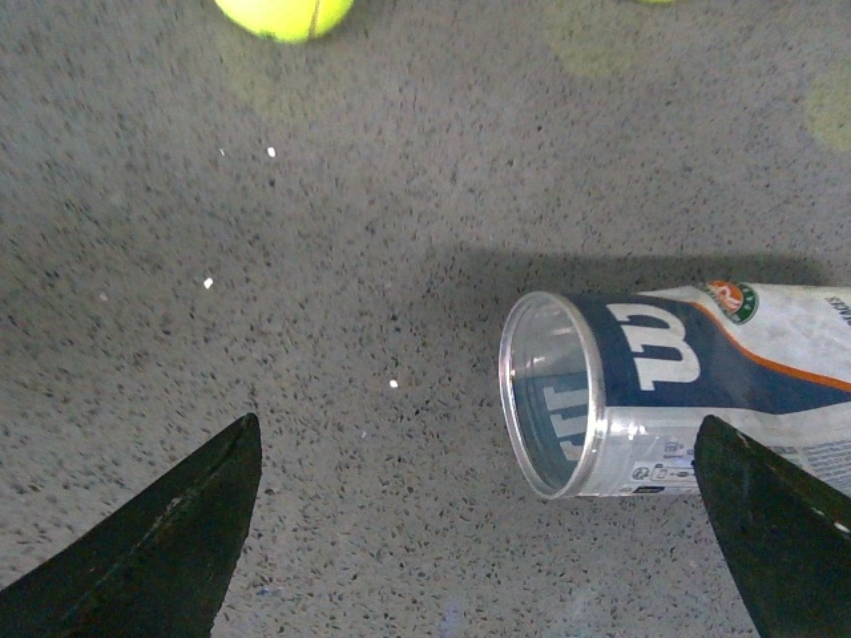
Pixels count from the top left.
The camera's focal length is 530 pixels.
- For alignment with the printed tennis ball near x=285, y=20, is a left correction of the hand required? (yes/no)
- Yes
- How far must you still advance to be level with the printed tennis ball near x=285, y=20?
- Estimated 16.3 cm.
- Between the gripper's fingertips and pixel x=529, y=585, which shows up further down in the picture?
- In the picture, pixel x=529, y=585 appears further down.
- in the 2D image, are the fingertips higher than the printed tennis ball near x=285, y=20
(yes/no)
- No.
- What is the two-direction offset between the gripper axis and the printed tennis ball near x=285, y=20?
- The gripper should go 6.4 cm left and 7.0 cm up.
